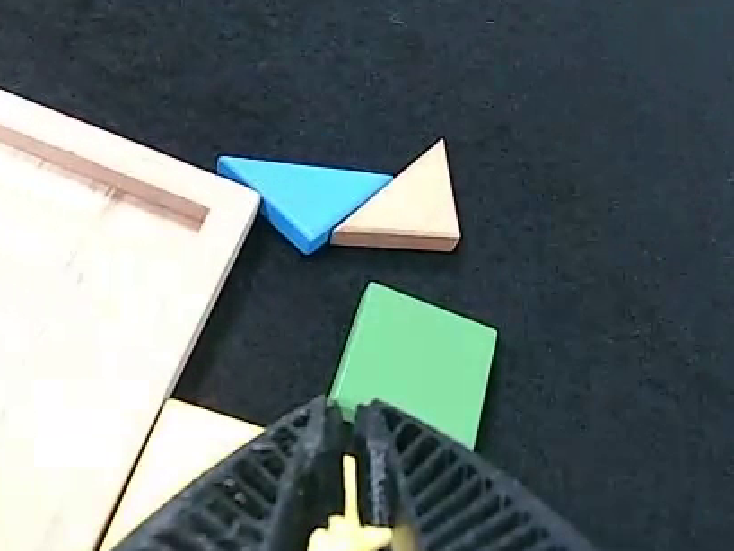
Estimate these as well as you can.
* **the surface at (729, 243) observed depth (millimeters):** 243
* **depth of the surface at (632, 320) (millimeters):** 220
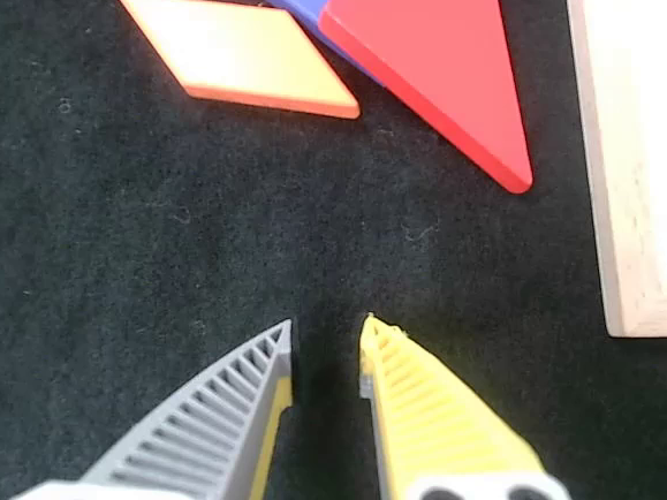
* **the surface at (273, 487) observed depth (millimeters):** 135
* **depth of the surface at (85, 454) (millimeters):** 139
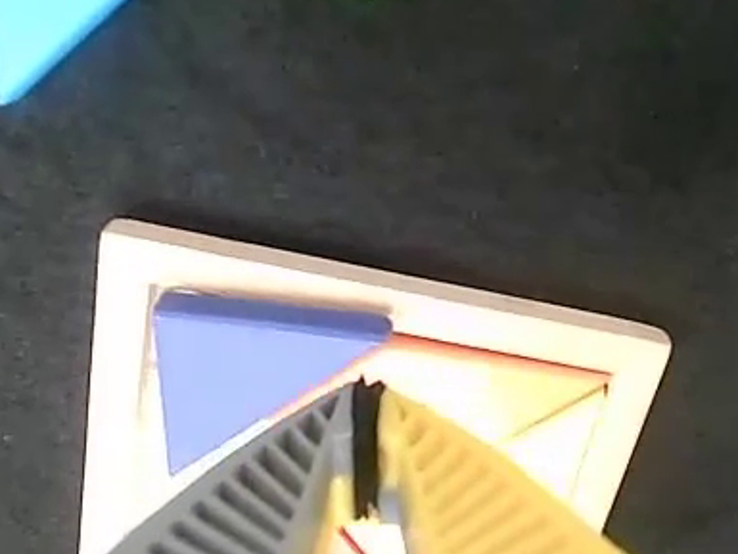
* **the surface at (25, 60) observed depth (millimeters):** 159
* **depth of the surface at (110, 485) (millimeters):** 205
